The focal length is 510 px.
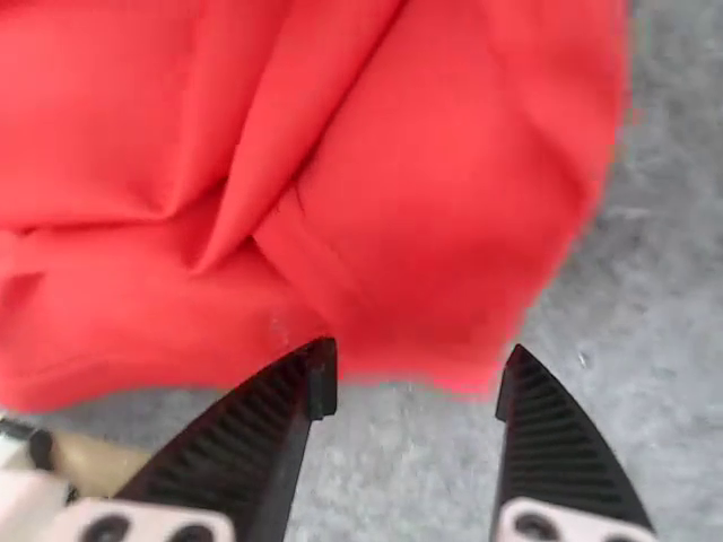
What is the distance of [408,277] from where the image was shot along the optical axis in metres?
0.149

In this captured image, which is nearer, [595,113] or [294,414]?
[294,414]

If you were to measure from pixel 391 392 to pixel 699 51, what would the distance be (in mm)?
125

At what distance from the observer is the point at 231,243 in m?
0.144

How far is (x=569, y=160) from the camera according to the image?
0.435 feet

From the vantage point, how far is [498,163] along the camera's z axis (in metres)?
0.134

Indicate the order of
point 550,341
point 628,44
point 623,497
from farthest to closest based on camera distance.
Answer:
point 550,341
point 628,44
point 623,497

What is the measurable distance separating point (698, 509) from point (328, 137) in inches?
6.91

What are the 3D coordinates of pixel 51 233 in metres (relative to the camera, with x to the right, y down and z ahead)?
(-0.093, -0.011, 0.149)

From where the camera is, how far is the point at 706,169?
0.134 metres

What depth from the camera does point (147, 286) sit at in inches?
5.81

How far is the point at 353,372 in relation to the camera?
6.35 inches

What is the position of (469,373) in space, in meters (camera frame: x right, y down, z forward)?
(0.030, 0.031, 0.157)

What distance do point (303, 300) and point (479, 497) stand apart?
0.311 feet

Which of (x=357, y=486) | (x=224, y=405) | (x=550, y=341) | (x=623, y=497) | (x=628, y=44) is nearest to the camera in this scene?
(x=623, y=497)

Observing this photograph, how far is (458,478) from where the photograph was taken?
0.575ft

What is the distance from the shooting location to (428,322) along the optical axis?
0.500ft

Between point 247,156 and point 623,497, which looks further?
point 247,156

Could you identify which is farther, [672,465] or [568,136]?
[672,465]

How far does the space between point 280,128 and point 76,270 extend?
0.074m

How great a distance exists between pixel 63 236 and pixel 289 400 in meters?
0.091

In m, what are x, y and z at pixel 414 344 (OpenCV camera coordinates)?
(0.013, 0.022, 0.155)

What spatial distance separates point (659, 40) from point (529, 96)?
3.3 cm
